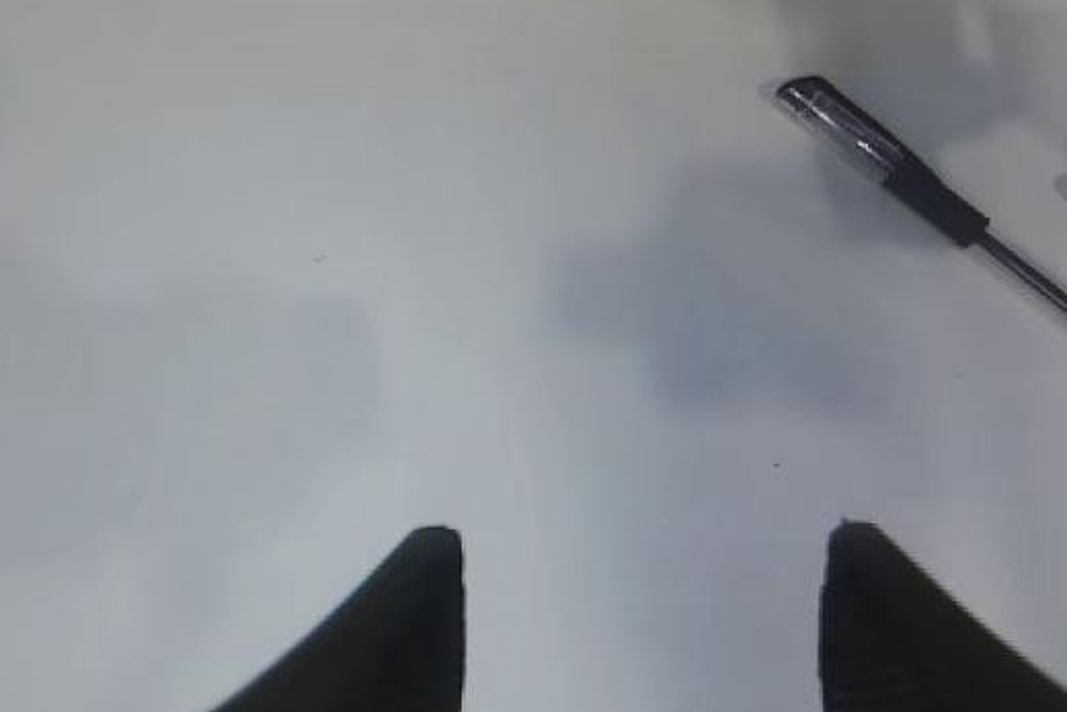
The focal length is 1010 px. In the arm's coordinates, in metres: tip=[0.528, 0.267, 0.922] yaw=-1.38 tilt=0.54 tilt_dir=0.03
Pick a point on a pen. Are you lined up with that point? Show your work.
Pen: pixel (813, 99)
Spot straight below the gripper: (582, 546)
Error right in the image ≈ 0.063 m
Error up in the image ≈ 0.121 m
Image right, in the arm's axes = (cos(yaw), sin(yaw)) = (cos(-1.38), sin(-1.38)) = (0.190, -0.982)
Image up, in the arm's axes = (-sin(yaw), cos(yaw)) = (0.982, 0.190)
Move = error right × image right + error up × image up = 0.063 × (0.190, -0.982) + 0.121 × (0.982, 0.190) = (0.131, -0.039) m
Target = tip + move = (0.528, 0.267) + (0.131, -0.039) = (0.659, 0.228) m
Distance to move = √(0.131² + (-0.039)²) = 0.137 m
Lined up (within 0.02 m)? 0.137 ≥ 0.02, so no
